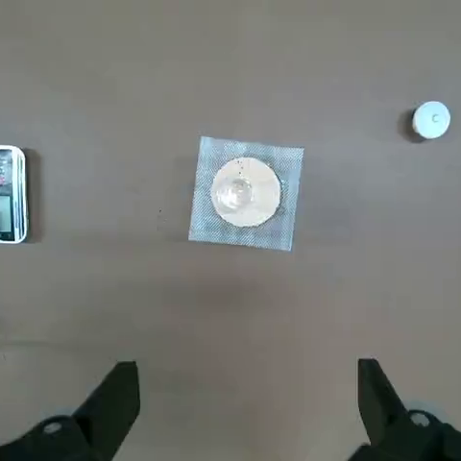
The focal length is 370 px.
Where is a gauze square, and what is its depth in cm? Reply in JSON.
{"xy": [274, 234], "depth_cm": 45.7}
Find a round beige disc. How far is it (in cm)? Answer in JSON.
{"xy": [246, 189], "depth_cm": 44.3}
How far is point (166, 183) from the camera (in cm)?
57.7
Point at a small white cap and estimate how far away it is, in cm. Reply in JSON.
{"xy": [431, 117], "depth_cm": 53.0}
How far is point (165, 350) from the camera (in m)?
0.60
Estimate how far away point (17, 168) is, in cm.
55.8
